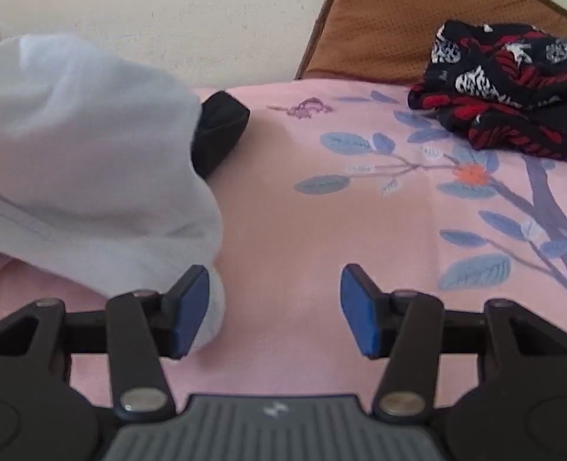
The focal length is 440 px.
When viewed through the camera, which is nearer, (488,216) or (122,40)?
(488,216)

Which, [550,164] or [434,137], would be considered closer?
[550,164]

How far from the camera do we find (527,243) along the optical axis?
0.230 m

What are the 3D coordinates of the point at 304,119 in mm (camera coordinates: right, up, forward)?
(20, 105, 405)

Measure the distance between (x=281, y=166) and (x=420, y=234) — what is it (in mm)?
127

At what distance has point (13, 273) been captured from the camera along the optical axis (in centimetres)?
21.6

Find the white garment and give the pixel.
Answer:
(48, 158)

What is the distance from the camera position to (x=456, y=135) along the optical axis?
0.341m

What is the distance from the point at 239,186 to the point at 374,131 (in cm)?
13.5

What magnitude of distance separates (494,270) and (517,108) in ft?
0.547

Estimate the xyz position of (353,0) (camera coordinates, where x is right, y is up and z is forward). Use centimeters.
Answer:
(8.3, 26.4, 45.4)

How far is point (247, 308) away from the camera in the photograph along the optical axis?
20.8 centimetres

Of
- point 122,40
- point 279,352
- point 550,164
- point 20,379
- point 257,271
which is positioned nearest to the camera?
point 20,379

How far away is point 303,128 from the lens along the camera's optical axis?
1.267ft

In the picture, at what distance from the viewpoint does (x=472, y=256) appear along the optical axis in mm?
226

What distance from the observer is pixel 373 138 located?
0.353m

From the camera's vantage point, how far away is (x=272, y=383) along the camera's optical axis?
171 millimetres

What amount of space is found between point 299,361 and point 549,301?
12.8 cm

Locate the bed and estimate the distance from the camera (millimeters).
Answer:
(341, 205), 279 millimeters
